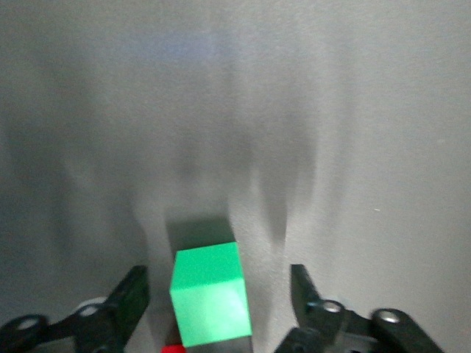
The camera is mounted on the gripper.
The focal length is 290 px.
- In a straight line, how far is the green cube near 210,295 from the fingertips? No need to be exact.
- The gap between the jaw tips and the green cube near 210,295 is about 0.04 m.
